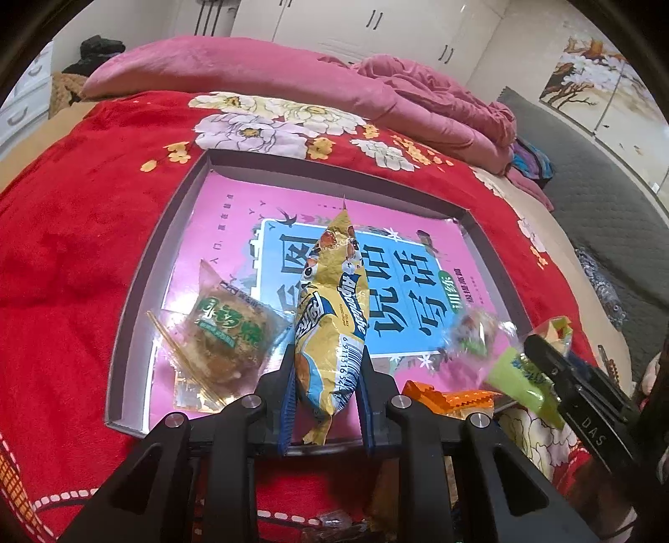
Say the depth of the orange packet @ (450,399). No need to be exact.

approximately 87 mm

How far does the yellow snack packet @ (333,318) lie from the point of view of this shot? No need to be exact.

approximately 103 mm

What is the distance between the camera and the shallow grey tray @ (167,234)? No need to be exact.

approximately 144 mm

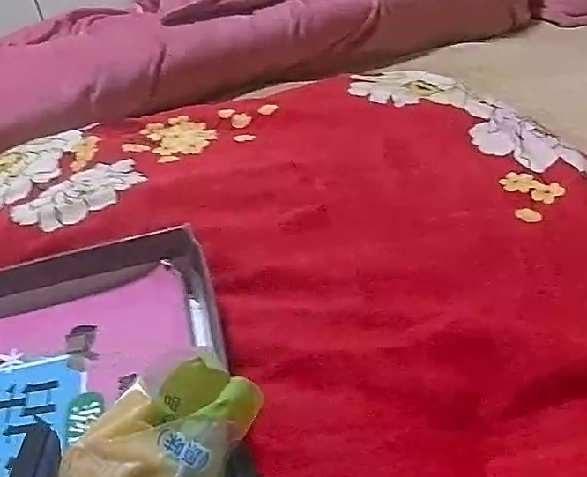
Say the depth of the surface at (575,216). No need to be exact.

approximately 307 mm

How far does the surface at (228,279) lie from the point of view of this shot? No need to be exact.

approximately 300 mm

What is the distance between the camera and the surface at (176,272)? No need to be exact.

approximately 302 mm

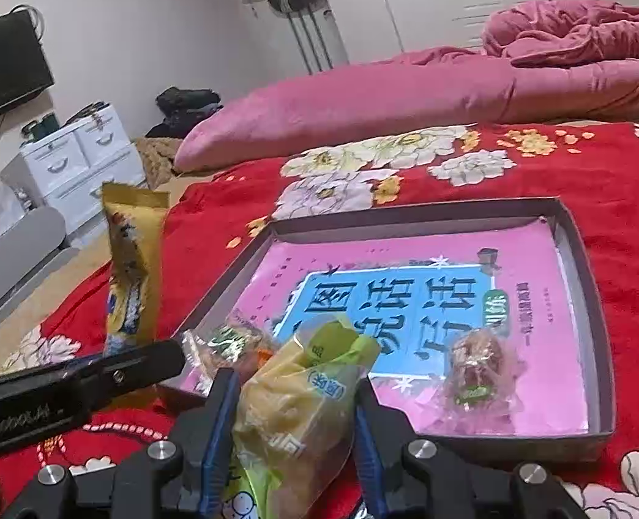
Say the depth of the surface at (121,71). No need to be exact.

approximately 1909 mm

How far does the tray @ (598,343) lie from the point of view of this shot? No need to be exact.

approximately 170 mm

What is the distance between the camera and the candy @ (475,374)? No need to be exact.

approximately 179 mm

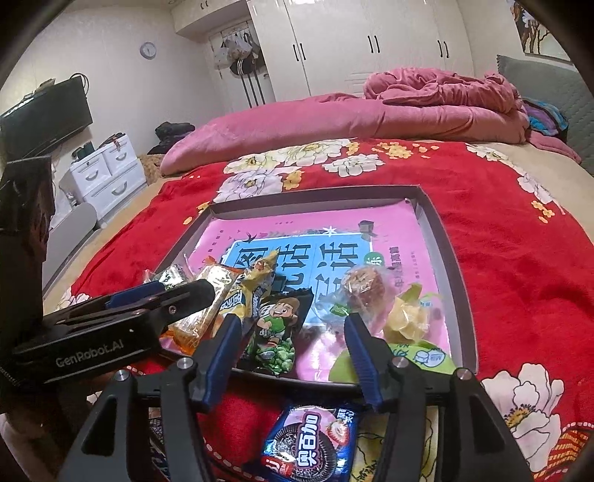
Say the depth of the box @ (449,267). No need to be exact.

approximately 161 mm

How far does the round candy @ (362,284) lie from the point of view of this shot? No need to be exact.

approximately 160 mm

What is the distance between the camera and the black cartoon pack @ (277,330)? No need to be exact.

approximately 140 mm

